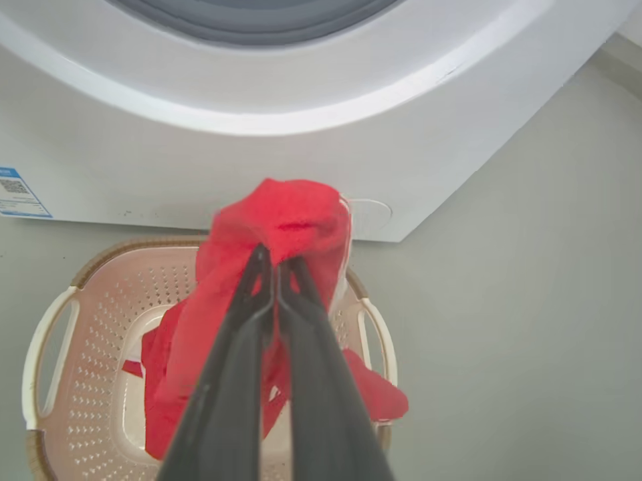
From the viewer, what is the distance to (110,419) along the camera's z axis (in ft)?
1.133

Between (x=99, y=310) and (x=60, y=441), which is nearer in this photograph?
(x=60, y=441)

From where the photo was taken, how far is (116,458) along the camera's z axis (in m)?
0.322

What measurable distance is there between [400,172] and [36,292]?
19.92 inches

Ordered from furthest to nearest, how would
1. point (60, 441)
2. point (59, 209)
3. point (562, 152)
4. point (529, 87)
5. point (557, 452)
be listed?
point (562, 152) → point (557, 452) → point (59, 209) → point (529, 87) → point (60, 441)

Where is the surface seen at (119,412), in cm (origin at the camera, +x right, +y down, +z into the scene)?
(-23.3, 20.1, 35.7)

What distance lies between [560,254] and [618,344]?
183mm

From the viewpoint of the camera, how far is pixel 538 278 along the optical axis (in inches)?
25.77

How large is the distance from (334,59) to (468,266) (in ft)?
1.545

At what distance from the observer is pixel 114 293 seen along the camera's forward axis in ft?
1.106

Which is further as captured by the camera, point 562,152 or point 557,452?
point 562,152

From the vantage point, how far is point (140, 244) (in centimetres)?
31.9

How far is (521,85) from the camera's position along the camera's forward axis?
0.307 metres

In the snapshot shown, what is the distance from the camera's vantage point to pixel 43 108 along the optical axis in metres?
0.266

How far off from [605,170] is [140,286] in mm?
1112

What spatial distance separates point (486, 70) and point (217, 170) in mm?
277

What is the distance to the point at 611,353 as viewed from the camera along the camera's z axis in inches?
24.30

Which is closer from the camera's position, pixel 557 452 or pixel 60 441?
pixel 60 441

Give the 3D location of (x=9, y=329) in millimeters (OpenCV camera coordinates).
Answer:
(-404, 117, 376)

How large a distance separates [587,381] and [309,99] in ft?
2.083

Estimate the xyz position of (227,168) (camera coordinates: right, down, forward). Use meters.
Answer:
(-0.106, -0.082, 0.364)

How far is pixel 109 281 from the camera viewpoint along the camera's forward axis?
0.323m

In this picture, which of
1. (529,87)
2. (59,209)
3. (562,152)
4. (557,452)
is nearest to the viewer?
(529,87)
